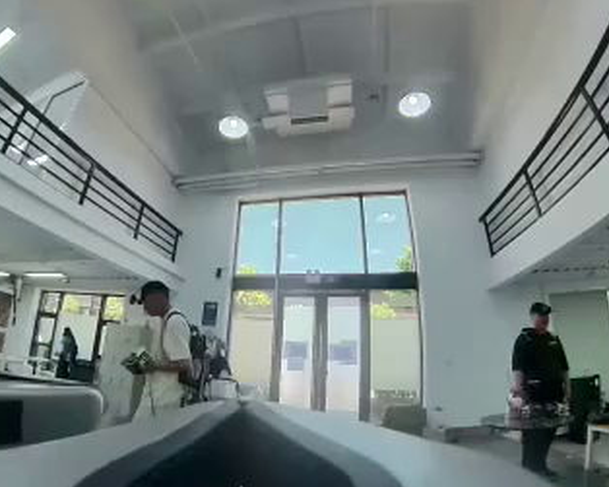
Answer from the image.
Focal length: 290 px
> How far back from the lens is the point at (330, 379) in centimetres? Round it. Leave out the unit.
458
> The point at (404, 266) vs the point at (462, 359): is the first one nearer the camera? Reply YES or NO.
NO
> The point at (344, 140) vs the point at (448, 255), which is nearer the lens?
point at (448, 255)
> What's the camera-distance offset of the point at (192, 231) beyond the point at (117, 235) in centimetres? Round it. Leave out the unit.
202
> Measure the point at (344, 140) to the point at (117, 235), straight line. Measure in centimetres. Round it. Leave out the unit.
437
